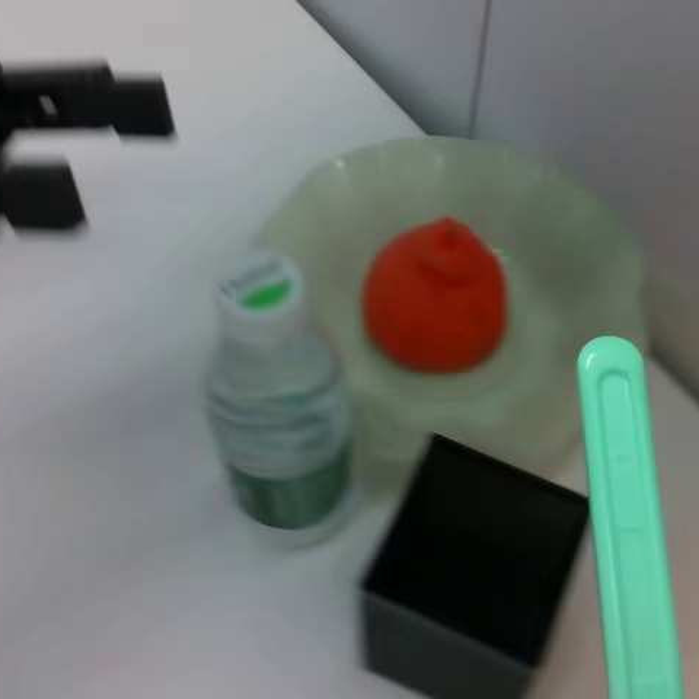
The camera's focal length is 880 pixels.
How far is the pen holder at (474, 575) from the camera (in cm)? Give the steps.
True size: about 6.8 cm
Edges: (383, 546), (556, 616)
Size in pixels = sqrt((556 - 383)^2 + (616 - 546)^2) = 187 px
Distance from the camera = focal length * true size / size in pixels = 880 * 6.8 / 187 = 32.0 cm
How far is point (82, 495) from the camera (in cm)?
45.0
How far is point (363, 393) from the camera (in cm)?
48.1
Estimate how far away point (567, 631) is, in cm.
42.3
